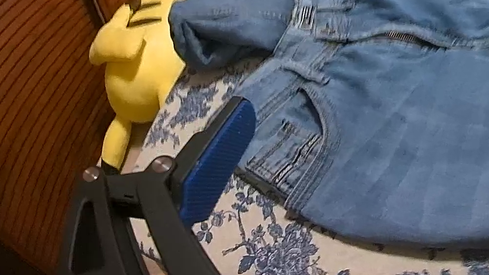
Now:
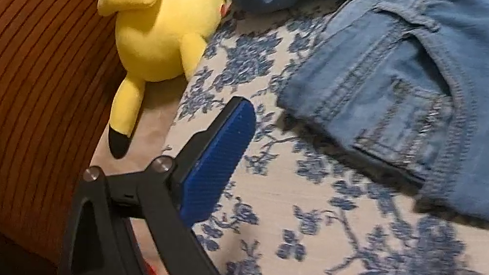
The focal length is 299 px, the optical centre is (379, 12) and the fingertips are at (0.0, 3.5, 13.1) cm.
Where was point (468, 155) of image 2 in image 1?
[323, 181]
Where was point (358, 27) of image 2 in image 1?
[266, 82]
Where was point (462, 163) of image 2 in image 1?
[317, 185]
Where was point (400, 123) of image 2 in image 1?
[281, 154]
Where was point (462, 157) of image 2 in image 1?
[318, 181]
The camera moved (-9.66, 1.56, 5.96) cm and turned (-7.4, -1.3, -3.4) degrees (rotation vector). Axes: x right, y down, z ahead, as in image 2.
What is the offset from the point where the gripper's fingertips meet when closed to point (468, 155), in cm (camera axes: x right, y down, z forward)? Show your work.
In image 1: (323, 181)
Lens distortion: too large to triangulate
Depth by eye ≈ 15.5 cm
Right of the camera ≈ 5.2 cm
Down from the camera ≈ 8.4 cm
From the fingertips = (right, down, depth) - fingertips = (5.2, 8.4, 15.5) - (0.0, 3.5, 13.1) = (5.2, 4.9, 2.4) cm
Between the fingers? no
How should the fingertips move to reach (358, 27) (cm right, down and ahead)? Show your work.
In image 1: (266, 82)
Lens distortion: too large to triangulate
Depth by eye ≈ 23.5 cm
Right of the camera = (x - centre x) * depth / focal length = (358 - 379) * 23.5 / 299 = -1.7 cm
Down from the camera = (y - centre y) * depth / focal length = (27 - 12) * 23.5 / 299 = 1.2 cm
From the fingertips = (right, down, depth) - fingertips = (-1.7, 1.2, 23.5) - (0.0, 3.5, 13.1) = (-1.7, -2.3, 10.4) cm
Between the fingers? no
